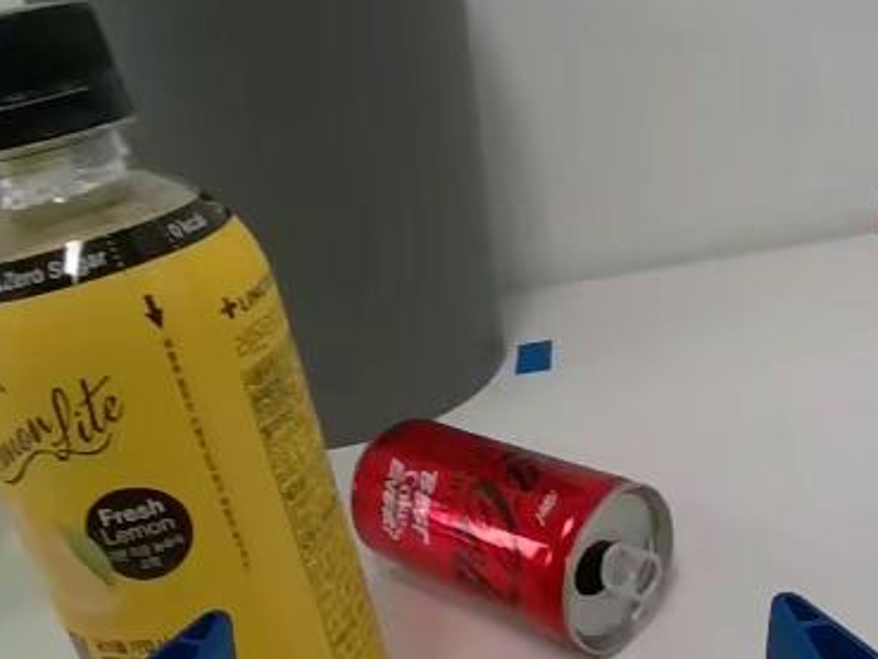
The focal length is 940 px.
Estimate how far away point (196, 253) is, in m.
0.166
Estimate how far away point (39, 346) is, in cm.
15.4
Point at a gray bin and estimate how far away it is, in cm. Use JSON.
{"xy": [334, 84], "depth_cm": 37.5}
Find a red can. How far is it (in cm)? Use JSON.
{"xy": [588, 560], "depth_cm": 27.4}
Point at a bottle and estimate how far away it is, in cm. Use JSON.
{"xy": [139, 391], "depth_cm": 16.0}
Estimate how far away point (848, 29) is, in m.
0.525
